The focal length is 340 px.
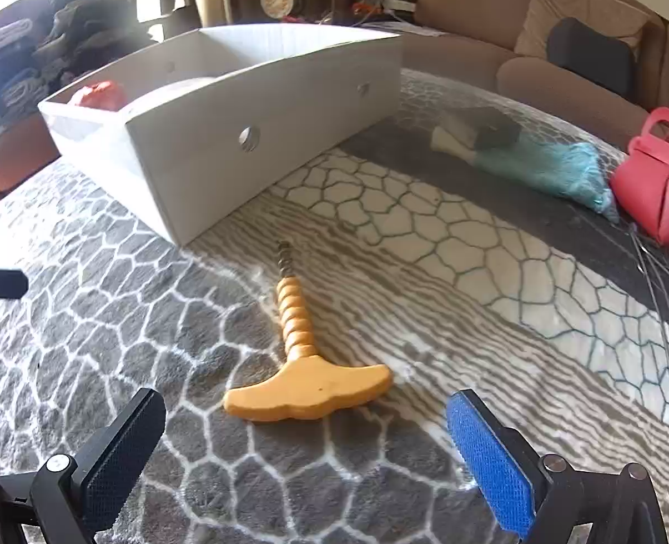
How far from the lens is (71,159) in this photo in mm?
349

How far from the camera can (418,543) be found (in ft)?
0.34

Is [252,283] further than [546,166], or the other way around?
[546,166]

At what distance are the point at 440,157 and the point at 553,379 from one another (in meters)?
0.24

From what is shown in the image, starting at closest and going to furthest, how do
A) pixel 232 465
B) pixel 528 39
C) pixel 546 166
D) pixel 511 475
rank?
pixel 511 475 < pixel 232 465 < pixel 546 166 < pixel 528 39

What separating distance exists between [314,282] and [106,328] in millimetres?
136

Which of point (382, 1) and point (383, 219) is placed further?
point (382, 1)

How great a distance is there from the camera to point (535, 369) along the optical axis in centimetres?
16.0

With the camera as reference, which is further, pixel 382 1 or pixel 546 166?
pixel 382 1

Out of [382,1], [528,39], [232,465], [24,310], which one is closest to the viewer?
[232,465]

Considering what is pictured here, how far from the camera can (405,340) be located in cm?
17.6

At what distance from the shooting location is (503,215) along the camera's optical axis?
0.831 feet

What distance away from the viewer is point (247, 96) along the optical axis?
0.21m

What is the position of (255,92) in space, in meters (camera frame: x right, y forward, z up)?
(-0.053, 0.213, 0.127)

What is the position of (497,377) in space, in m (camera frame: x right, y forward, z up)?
(0.086, 0.159, -0.054)

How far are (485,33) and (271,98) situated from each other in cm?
147.7

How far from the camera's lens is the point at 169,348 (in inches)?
6.64

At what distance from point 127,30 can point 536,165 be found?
3.944ft

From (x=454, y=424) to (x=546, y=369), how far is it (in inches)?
3.67

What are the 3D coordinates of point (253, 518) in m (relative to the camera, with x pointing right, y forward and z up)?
(-0.032, 0.112, -0.102)

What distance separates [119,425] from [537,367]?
195 mm

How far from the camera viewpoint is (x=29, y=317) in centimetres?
18.0

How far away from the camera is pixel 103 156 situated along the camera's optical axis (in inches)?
8.62
